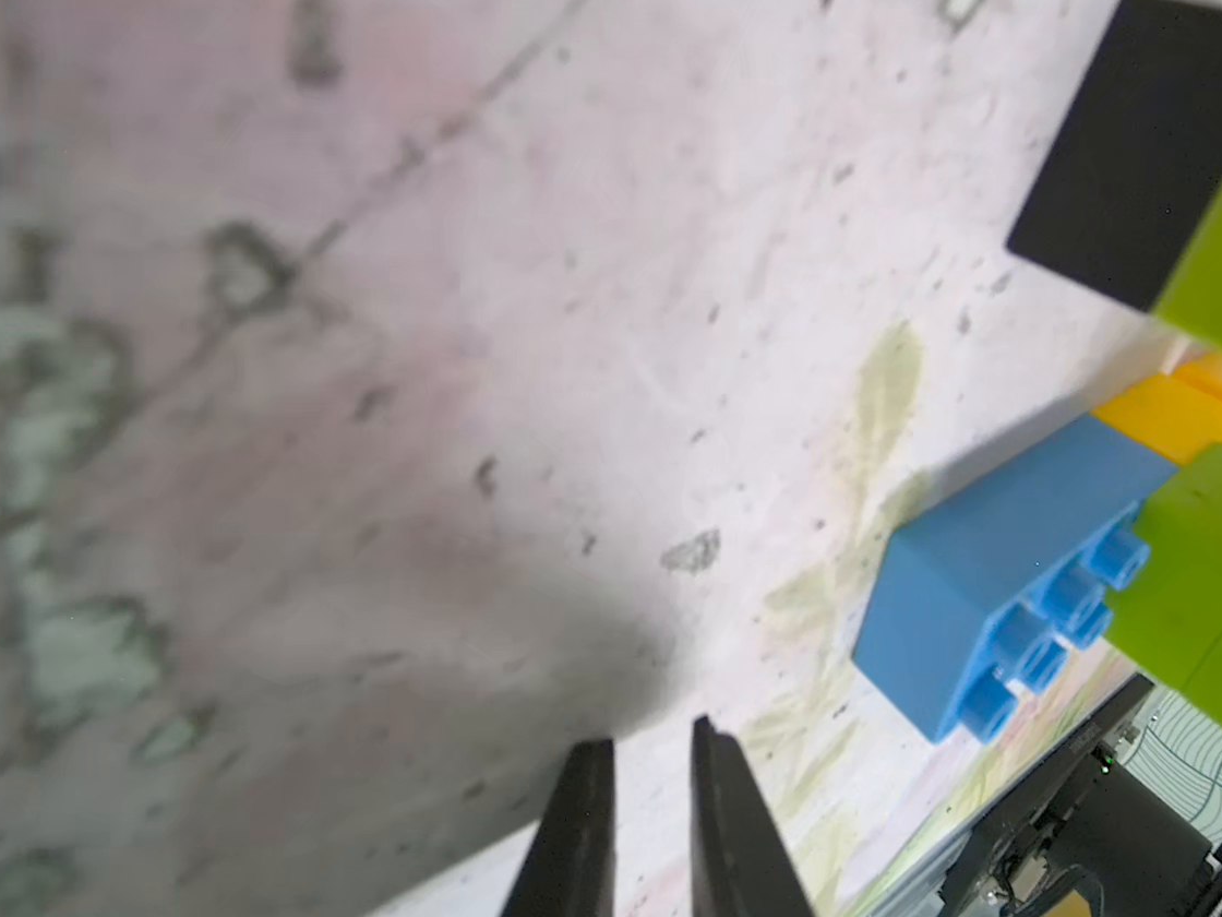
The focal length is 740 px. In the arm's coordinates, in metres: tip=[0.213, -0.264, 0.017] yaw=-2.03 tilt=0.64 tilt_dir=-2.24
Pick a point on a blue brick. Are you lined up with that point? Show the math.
Blue brick: pixel (1007, 568)
Where the gripper would land if it went straight down: (628, 746)
Gap right in the image ≈ 0.061 m
Gap up in the image ≈ 0.007 m
Image right, in the arm's axes = (cos(yaw), sin(yaw)) = (cos(-2.03), sin(-2.03)) = (-0.443, -0.896)
Image up, in the arm's axes = (-sin(yaw), cos(yaw)) = (0.896, -0.443)
Move = gap right × image right + gap up × image up = 0.061 × (-0.443, -0.896) + 0.007 × (0.896, -0.443) = (-0.021, -0.058) m
Target = tip + move = (0.213, -0.264) + (-0.021, -0.058) = (0.192, -0.322) m
Distance to move = √((-0.021)² + (-0.058)²) = 0.062 m
Lined up (within 0.02 m)? 0.062 ≥ 0.02, so no
